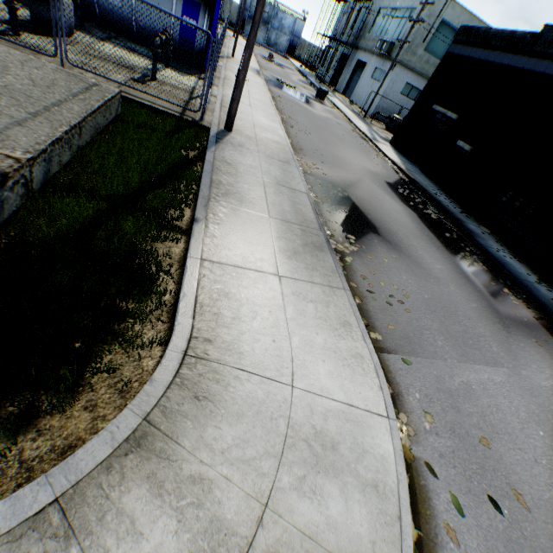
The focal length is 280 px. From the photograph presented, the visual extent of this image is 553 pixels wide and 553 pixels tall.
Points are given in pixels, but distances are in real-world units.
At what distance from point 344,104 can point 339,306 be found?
3089 cm

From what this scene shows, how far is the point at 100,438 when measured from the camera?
7.61 ft

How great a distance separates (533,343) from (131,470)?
9.04 meters

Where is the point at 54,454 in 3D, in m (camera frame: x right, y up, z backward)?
(-1.83, -1.47, -2.29)

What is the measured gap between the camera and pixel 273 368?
11.2 feet

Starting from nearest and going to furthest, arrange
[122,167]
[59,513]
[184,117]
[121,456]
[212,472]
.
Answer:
[59,513] → [121,456] → [212,472] → [122,167] → [184,117]

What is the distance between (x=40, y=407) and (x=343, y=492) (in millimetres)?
2928

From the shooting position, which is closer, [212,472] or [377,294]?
[212,472]

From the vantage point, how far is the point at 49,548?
5.99 ft

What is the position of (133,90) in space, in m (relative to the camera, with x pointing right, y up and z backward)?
(-4.38, 5.71, -8.48)

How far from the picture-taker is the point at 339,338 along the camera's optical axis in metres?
4.23

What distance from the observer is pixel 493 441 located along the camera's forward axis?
4191 mm

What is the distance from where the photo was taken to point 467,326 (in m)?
6.37

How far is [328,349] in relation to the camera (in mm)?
3986

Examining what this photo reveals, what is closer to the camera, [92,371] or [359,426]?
[92,371]

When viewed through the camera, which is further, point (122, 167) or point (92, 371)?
point (122, 167)

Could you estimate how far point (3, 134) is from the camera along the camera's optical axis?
3.86 metres

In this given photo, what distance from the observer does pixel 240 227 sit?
211 inches

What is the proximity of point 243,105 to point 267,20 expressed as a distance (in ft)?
171

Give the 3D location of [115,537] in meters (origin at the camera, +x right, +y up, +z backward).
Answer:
(-1.15, -1.85, -1.97)

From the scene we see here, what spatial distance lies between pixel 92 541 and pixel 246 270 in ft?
11.0

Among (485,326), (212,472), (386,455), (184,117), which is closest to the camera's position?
(212,472)

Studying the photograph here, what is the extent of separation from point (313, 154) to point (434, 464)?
1120 cm
